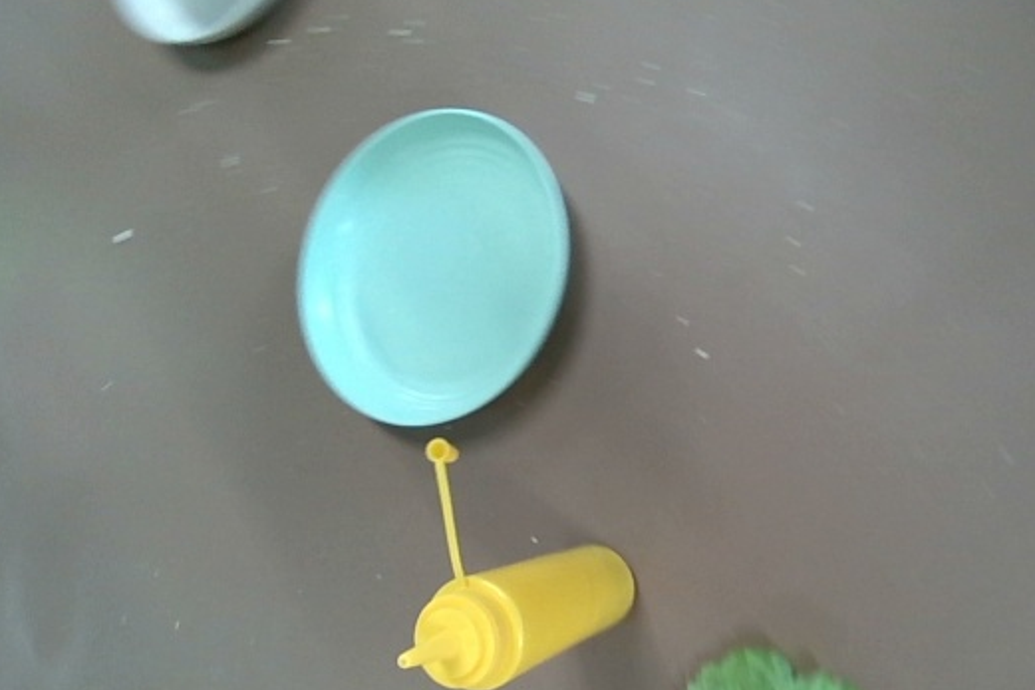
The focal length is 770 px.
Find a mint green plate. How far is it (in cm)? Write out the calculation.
Pixel: (434, 261)
Edges: (434, 112), (434, 422)
Size in the image = 422 − 112 = 310 px
Physical size ≈ 19.6 cm
Depth = focal length × physical size / size in the image = 770 × 19.6 / 310 = 48.7 cm
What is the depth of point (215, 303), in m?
0.582
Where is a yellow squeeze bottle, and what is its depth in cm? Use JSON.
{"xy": [499, 621], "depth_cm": 30.5}
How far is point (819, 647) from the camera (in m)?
0.395
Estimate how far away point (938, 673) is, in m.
0.372
